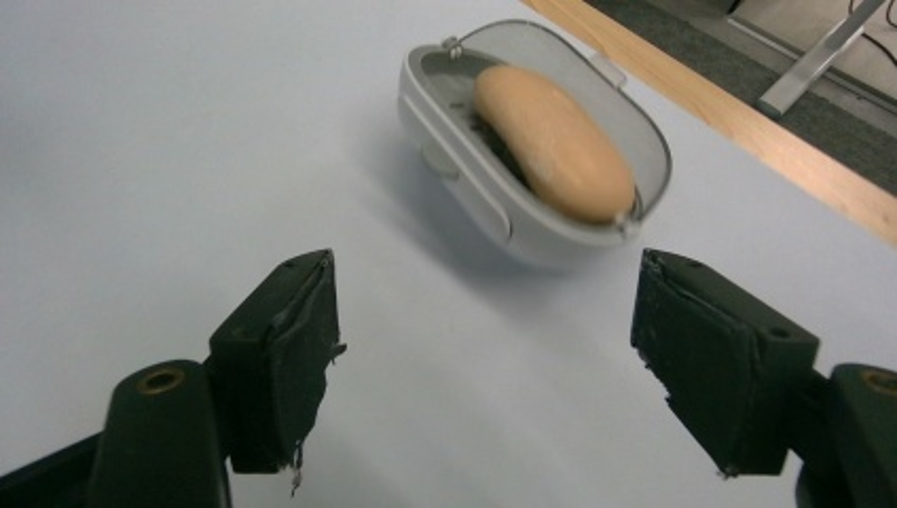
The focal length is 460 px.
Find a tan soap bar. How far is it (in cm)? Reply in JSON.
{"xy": [572, 161], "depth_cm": 17.9}
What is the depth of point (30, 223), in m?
0.22
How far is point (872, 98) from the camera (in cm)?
122.0
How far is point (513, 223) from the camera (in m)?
0.18
